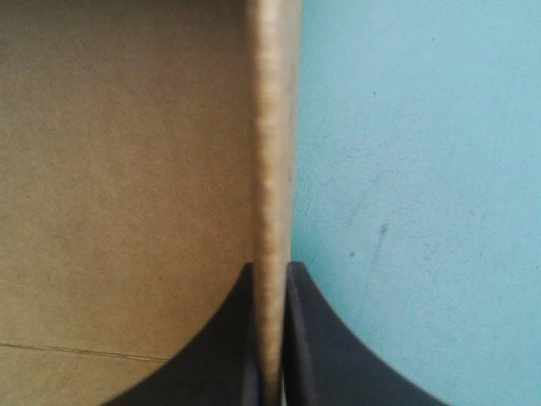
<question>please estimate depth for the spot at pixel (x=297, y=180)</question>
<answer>42.4 centimetres.</answer>
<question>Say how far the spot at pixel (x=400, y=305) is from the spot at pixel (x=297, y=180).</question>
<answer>15.1 centimetres.</answer>
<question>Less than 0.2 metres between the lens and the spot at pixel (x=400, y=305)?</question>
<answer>No.</answer>
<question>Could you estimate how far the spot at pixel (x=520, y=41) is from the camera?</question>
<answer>44.1 centimetres.</answer>
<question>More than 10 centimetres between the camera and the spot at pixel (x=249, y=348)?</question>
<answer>No.</answer>
